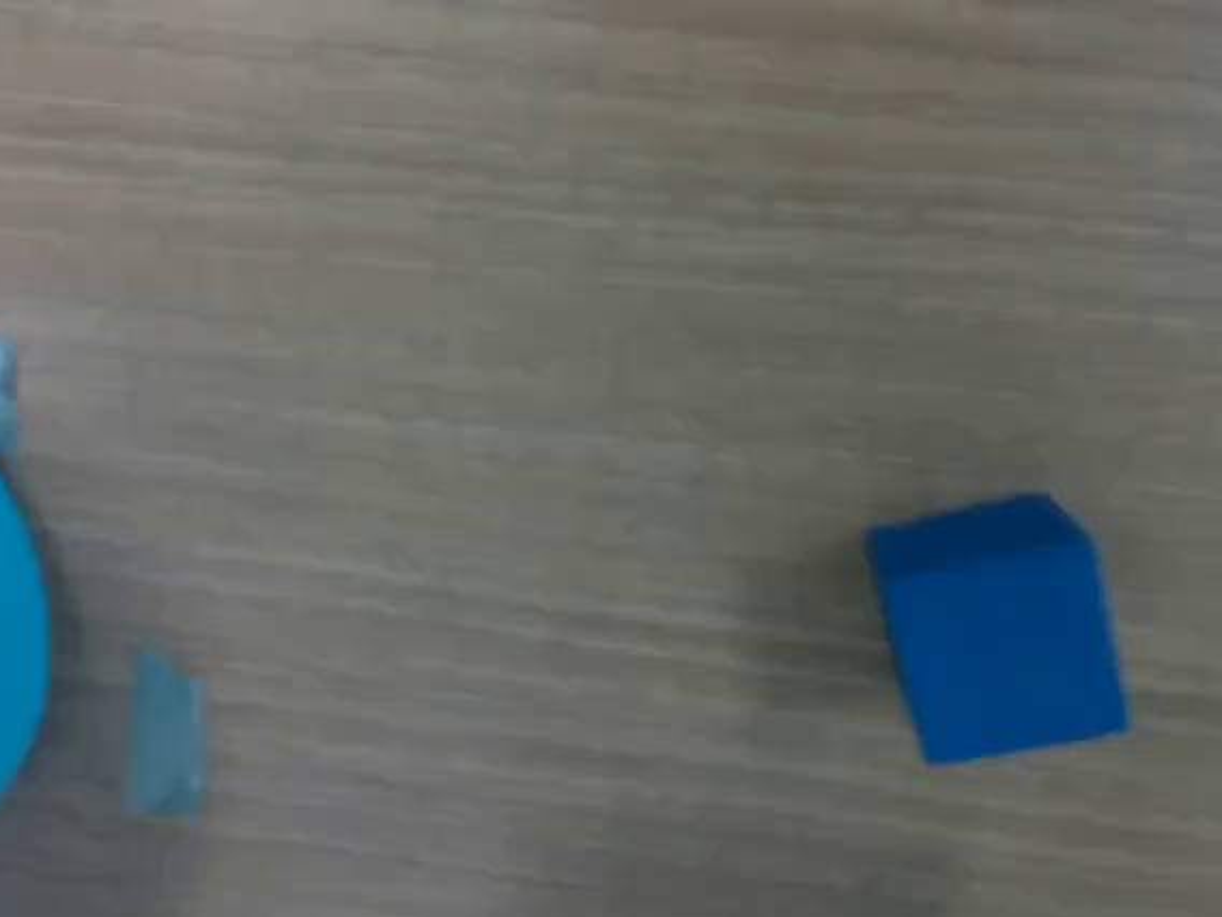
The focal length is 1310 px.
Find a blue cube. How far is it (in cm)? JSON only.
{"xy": [992, 597], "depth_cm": 16.0}
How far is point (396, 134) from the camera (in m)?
0.17
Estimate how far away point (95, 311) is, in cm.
18.3
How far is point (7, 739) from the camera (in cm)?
19.0
